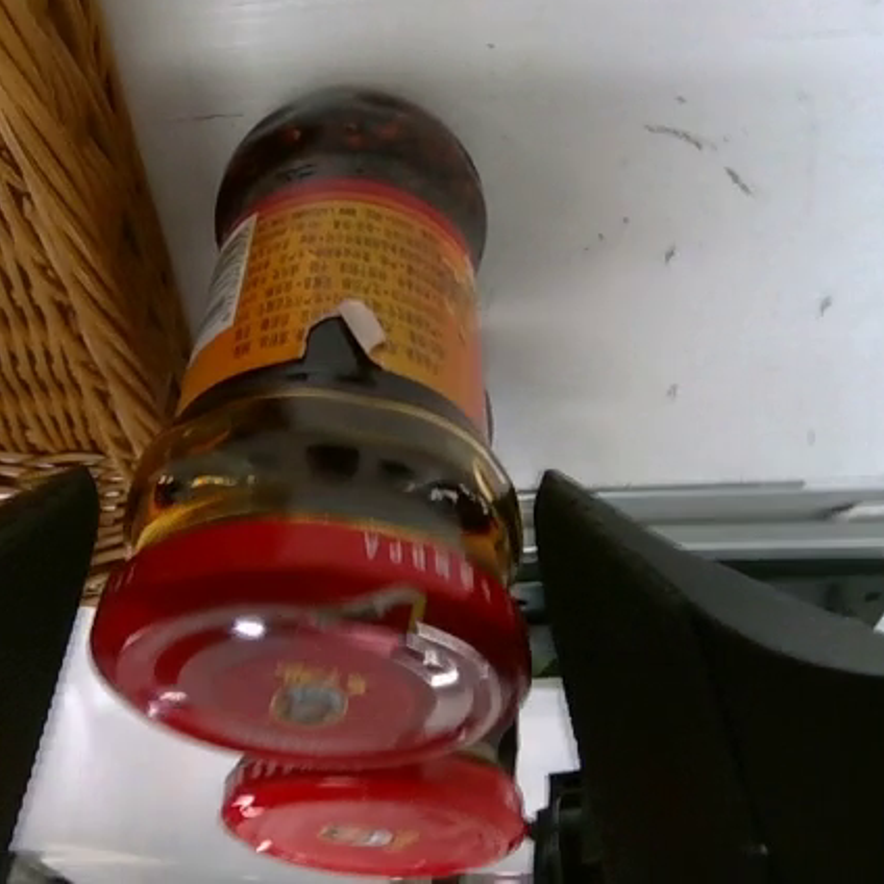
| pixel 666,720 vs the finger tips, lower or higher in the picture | lower |
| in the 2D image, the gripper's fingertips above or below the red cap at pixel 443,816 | above |
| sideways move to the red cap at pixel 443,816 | 0.026 meters right |
